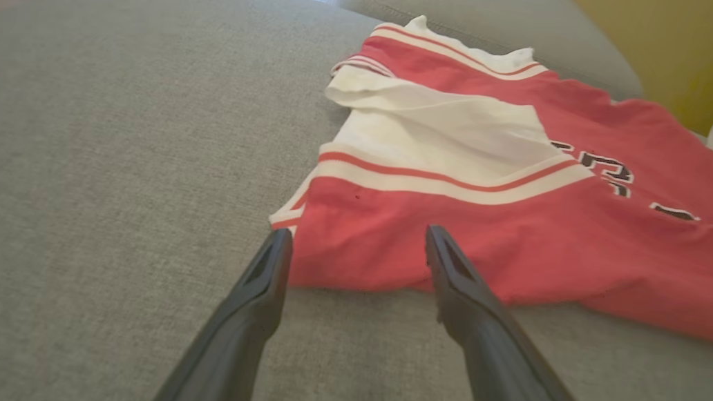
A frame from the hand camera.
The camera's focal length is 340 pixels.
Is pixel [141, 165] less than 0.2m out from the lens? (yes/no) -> yes
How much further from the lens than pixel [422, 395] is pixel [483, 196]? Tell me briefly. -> 0.048m more distance.
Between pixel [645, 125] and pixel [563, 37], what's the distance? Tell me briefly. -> About 0.357m, straight-line.
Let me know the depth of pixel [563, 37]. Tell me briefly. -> Roughly 0.555m.
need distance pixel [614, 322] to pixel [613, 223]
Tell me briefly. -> Straight line: 0.054m.
